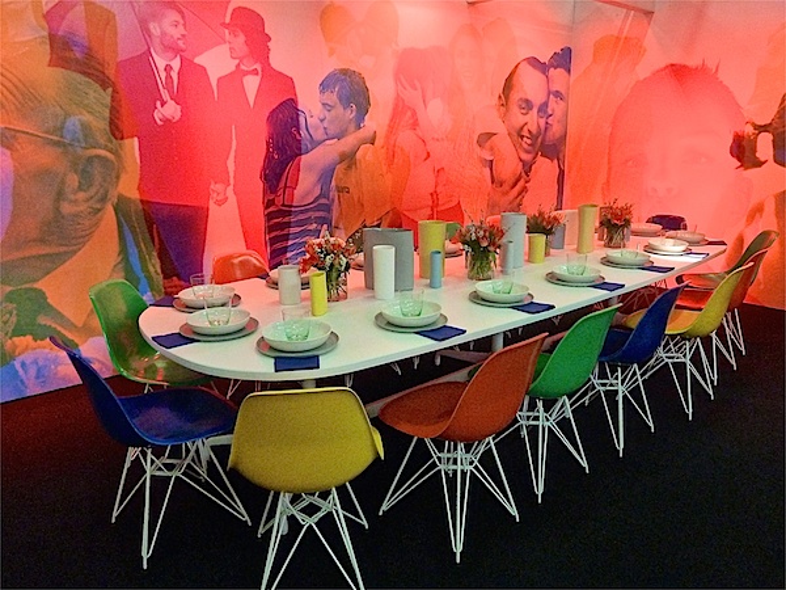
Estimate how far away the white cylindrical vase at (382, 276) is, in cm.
256.4
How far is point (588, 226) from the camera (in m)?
3.601
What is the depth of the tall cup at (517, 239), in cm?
317.2
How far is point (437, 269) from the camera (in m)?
2.782
